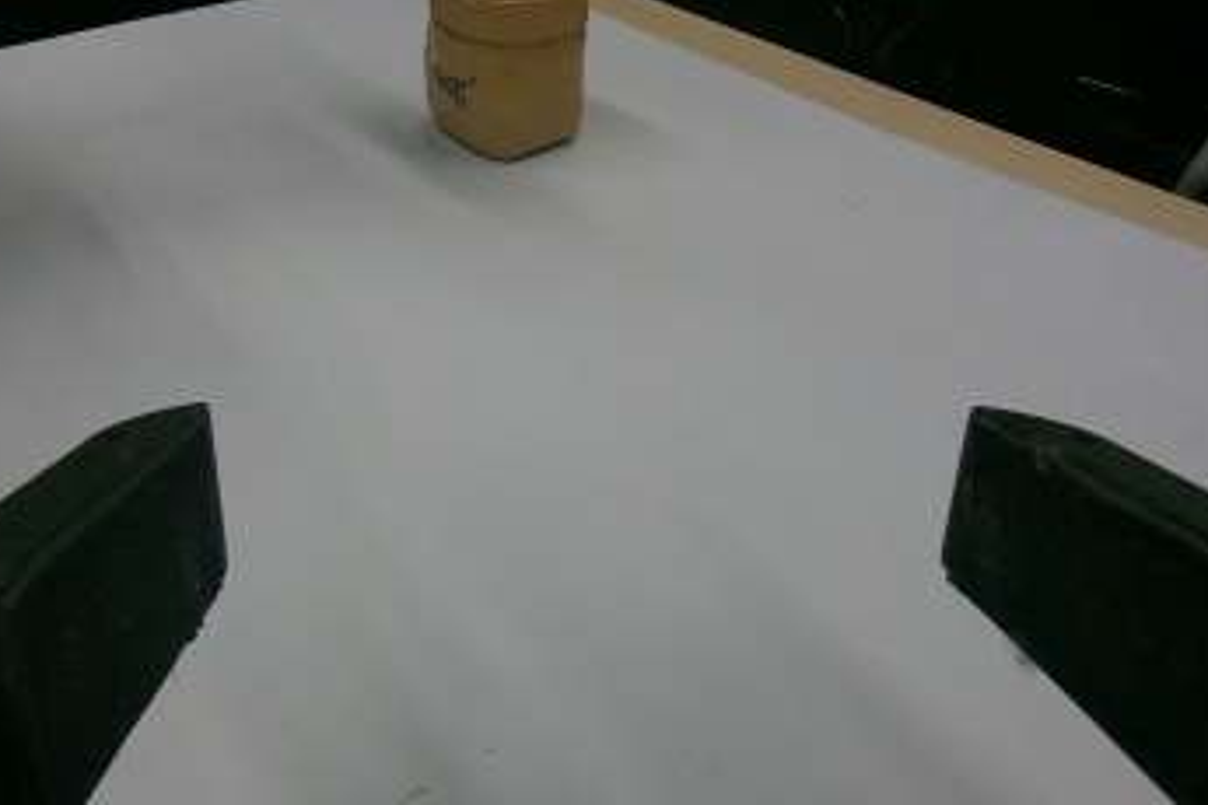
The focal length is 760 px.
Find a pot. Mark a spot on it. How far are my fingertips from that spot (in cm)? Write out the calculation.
Where the fingertips would meet: pixel (576, 442), depth: about 11.2 cm
Pot: pixel (505, 61), depth: about 33.6 cm
Forward = object depth - fingertip depth = 33.6 - 11.2 = 22.4 cm
Right of the fingertips: about -1.3 cm
Down from the fingertips: about -15.3 cm
Distance = sqrt(forward^2 + right^2 + down^2) = sqrt(22.4^2 + (-1.3)^2 + (-15.3)^2) = 27.2 cm
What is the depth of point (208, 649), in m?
0.192
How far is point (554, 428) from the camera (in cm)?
24.6
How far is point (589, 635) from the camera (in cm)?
19.4
